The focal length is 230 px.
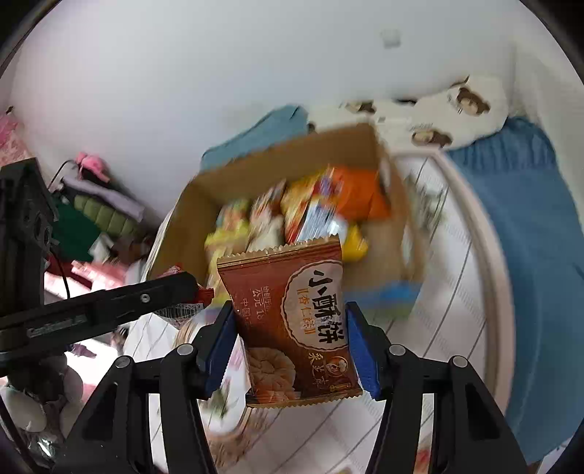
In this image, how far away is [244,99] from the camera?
92.9 centimetres

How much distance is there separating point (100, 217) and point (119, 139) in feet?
1.91

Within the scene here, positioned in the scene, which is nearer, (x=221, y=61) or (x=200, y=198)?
(x=200, y=198)

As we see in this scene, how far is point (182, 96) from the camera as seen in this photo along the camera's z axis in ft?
2.90

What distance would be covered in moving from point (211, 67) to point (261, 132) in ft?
1.44

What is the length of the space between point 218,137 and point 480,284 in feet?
4.35

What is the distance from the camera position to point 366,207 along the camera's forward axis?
0.894 ft

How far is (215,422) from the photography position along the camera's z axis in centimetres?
26.0

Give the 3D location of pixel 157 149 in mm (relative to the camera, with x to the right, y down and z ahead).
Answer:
(-869, -642, 1188)

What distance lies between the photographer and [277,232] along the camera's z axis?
310mm

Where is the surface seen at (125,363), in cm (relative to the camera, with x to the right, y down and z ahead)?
(-6.4, 4.5, 6.1)

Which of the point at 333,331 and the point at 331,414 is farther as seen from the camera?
the point at 331,414

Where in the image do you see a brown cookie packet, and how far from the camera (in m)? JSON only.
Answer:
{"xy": [292, 321], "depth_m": 0.111}

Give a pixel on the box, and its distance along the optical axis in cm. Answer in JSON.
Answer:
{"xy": [175, 233], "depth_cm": 32.8}

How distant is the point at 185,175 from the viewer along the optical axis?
55.13 inches

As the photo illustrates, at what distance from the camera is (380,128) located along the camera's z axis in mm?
802

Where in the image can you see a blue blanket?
(529,237)

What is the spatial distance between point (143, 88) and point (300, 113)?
881mm

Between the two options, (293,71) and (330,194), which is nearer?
(330,194)

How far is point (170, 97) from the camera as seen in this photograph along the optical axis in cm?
87.3
